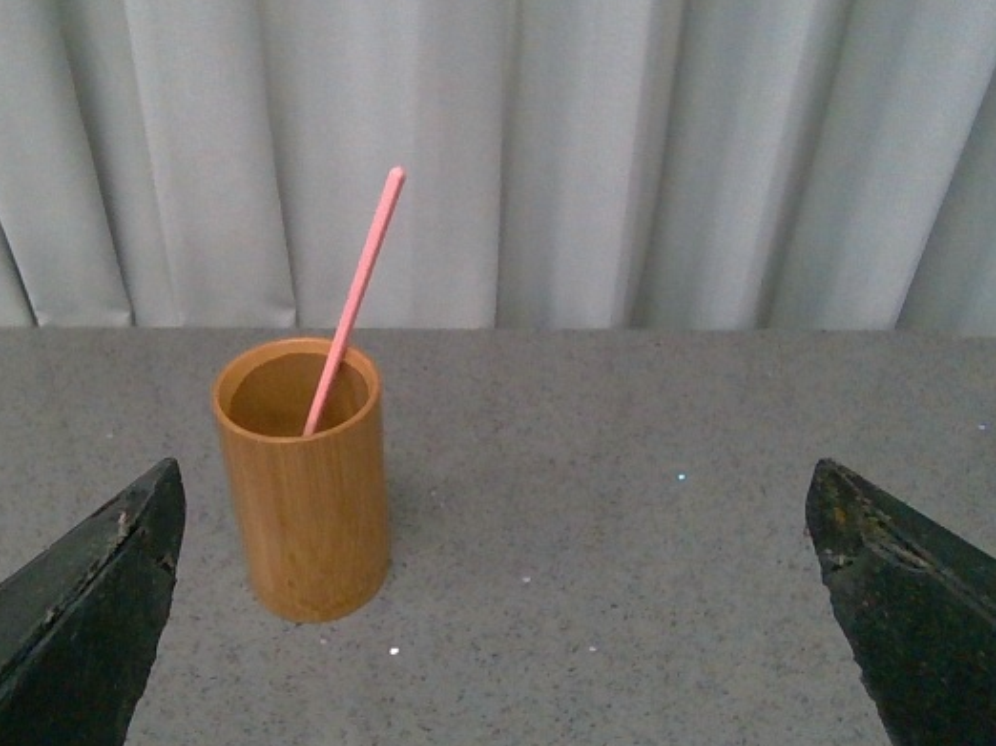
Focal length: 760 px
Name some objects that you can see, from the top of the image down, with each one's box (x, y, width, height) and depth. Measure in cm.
- pink straw: [303, 166, 103, 271], 37.5 cm
- brown cup: [212, 338, 177, 284], 35.8 cm

